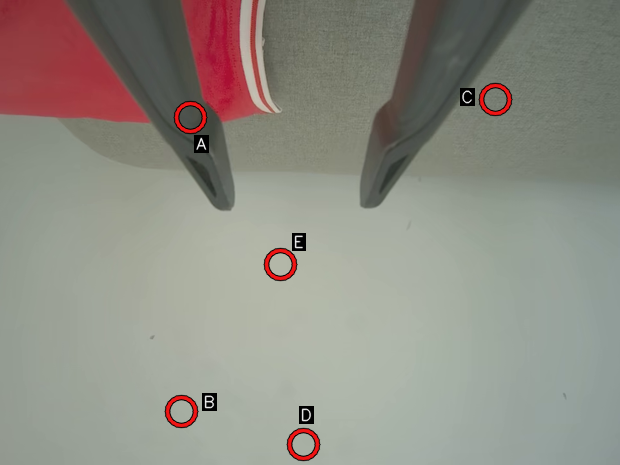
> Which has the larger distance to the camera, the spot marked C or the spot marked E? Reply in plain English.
For the spot marked C versus the spot marked E, the deeper object is the spot marked E.
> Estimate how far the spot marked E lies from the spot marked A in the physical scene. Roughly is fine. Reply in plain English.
Measured in 3D, the distance from the spot marked A to the spot marked E is 40 cm.
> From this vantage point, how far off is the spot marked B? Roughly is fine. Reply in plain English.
The spot marked B sits 40 cm from the camera.
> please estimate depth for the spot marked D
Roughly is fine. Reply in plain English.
The scene depth at the spot marked D is 40 cm.
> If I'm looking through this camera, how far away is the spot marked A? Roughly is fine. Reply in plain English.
The distance from the camera to the spot marked A is 7 cm.
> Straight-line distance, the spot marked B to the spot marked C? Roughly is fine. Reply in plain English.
The distance separating the spot marked B and the spot marked C is roughly 48 cm.
